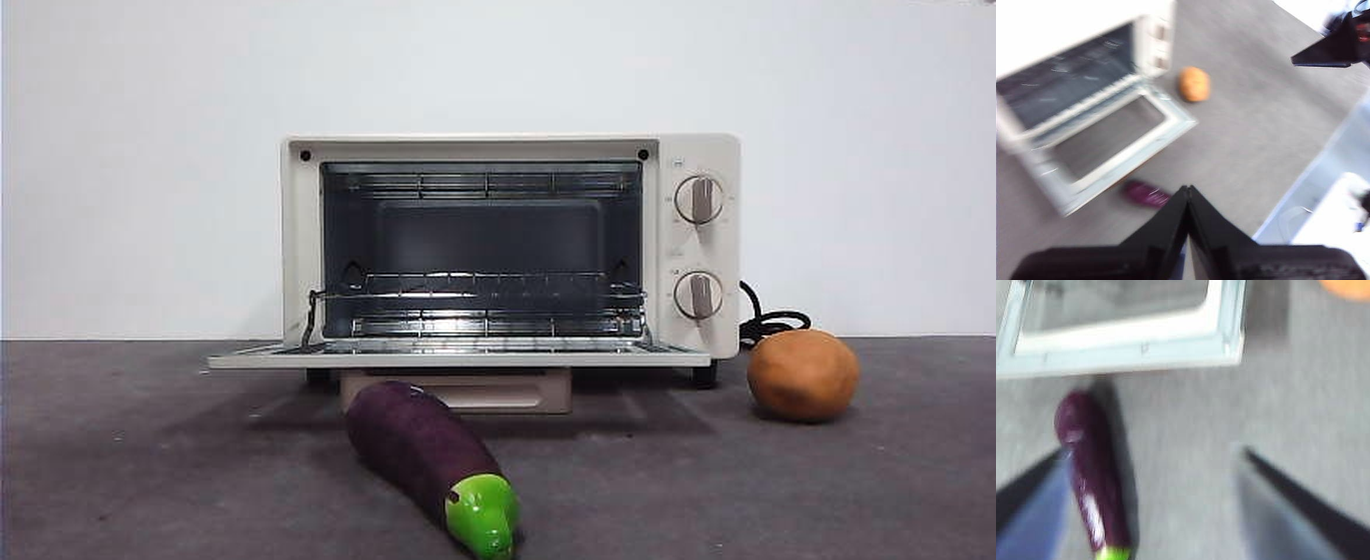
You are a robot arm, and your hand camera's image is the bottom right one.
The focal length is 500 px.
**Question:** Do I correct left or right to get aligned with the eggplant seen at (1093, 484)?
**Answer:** Left

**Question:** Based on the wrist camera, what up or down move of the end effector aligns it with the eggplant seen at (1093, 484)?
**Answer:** Down 17.7 centimetres

